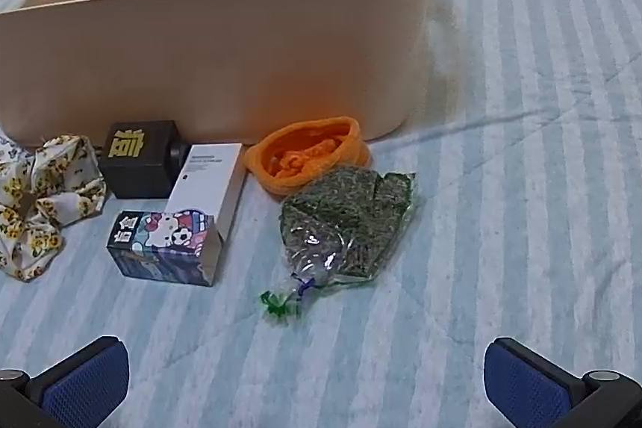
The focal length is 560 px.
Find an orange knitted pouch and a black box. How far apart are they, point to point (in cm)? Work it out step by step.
Orange knitted pouch: pixel (310, 157), depth ≈ 29.6 cm
Black box: pixel (139, 160), depth ≈ 28.7 cm
Gap in the image plane ≈ 9.1 cm
Depth gap = 29.6 − 28.7 = 0.9 cm
Distance = √(gap in the image plane² + depth gap²) = √(9.1² + 0.9²) = 9.1 cm
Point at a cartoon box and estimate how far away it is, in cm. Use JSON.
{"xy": [165, 250], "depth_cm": 25.1}
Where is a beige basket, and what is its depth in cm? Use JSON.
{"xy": [198, 48], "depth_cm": 25.9}
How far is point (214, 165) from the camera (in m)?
0.29
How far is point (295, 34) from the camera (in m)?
0.25
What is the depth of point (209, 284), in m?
0.26
